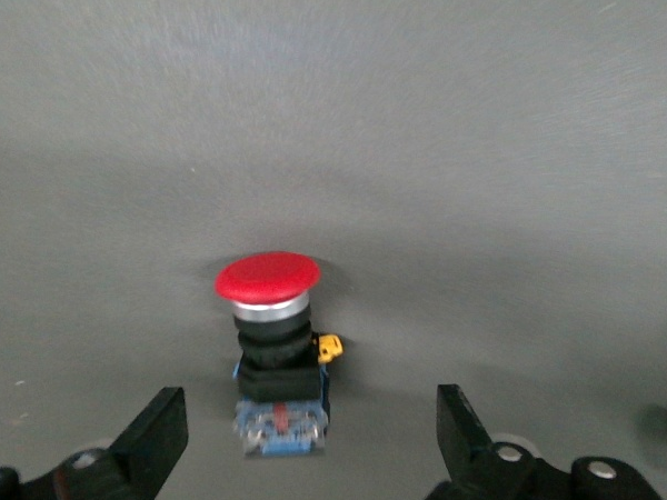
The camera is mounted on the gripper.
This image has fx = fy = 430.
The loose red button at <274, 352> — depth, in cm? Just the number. 15.8
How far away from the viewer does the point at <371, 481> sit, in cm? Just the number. 20.4
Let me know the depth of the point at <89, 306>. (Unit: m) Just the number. 0.183
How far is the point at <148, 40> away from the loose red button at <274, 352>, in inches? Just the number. 4.8
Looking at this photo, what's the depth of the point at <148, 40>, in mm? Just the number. 156
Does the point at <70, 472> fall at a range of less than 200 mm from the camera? yes
